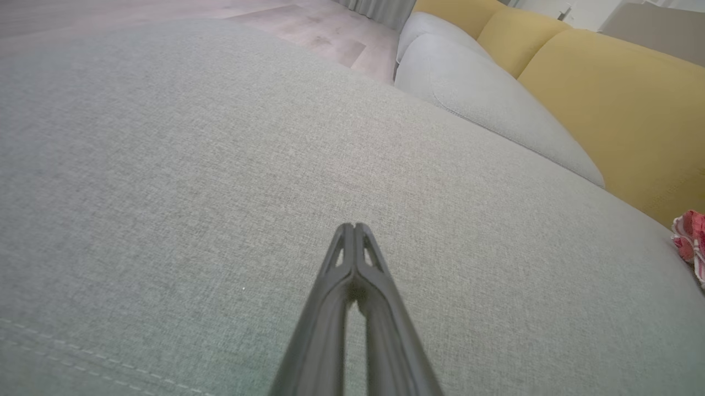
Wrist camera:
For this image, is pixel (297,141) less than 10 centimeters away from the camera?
no
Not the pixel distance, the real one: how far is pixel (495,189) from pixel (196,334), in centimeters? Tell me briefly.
Going straight from pixel (495,189) to pixel (196,334) covers 28.4 centimeters.
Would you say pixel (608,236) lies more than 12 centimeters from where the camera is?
yes
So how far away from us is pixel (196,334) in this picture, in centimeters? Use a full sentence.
Relative to the camera, pixel (196,334) sits at a depth of 12.6 centimeters.
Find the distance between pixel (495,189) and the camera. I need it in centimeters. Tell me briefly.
Along the camera's viewing axis, pixel (495,189) is 28.0 centimeters out.
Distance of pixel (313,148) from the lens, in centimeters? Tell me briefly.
The depth at pixel (313,148) is 22.5 centimeters.
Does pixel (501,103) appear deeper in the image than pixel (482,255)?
yes
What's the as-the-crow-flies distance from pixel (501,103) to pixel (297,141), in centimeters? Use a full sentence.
The real-world distance between pixel (501,103) and pixel (297,141) is approximately 68.2 centimeters.
